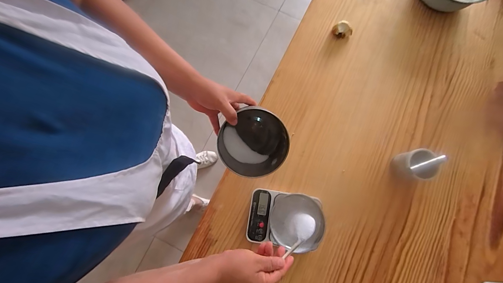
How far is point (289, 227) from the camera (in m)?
0.540
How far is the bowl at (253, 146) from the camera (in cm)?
48.2
